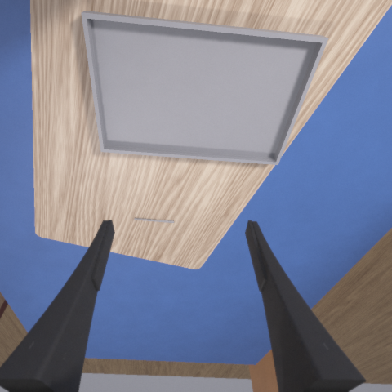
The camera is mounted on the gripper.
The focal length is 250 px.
Please report the distance between the lens and the tray @ column 196, row 86. Answer: ~23.7cm
Give the depth of the surface at column 177, row 331 relative to the camera. Answer: ~61.1cm
Identify the one closer to the camera: the surface at column 123, row 196 or the surface at column 286, row 86. Answer: the surface at column 286, row 86
What depth does the camera see the surface at column 311, row 108 at? Answer: ~26.0cm
Out of the surface at column 153, row 189 and the surface at column 103, row 69, which is closer in? Answer: the surface at column 103, row 69
distance camera the surface at column 46, row 183 Answer: ~30.5cm
